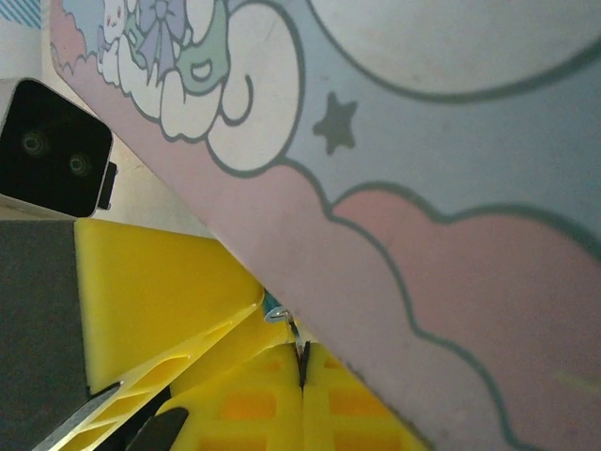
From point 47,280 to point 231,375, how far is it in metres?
0.04

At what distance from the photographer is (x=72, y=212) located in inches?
5.64

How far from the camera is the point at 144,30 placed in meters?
0.07

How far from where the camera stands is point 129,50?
0.07 metres

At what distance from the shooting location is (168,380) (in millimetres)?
86

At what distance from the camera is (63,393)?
62 mm

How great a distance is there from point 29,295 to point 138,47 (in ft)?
0.16

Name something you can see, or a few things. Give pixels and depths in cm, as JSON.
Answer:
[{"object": "key", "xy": [300, 355], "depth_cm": 8.5}]

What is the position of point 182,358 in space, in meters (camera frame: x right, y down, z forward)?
(-0.026, 0.030, 0.084)

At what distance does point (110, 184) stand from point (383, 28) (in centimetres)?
15.4

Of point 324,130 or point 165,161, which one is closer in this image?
point 324,130

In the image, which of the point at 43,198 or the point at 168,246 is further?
the point at 43,198

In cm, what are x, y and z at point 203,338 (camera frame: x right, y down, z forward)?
(-2.0, 2.4, 8.0)

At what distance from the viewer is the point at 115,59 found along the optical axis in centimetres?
8.0

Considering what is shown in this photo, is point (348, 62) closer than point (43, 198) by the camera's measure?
Yes

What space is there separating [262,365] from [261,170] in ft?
0.16

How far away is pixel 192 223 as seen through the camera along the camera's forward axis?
0.21 meters

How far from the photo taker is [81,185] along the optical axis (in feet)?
0.48
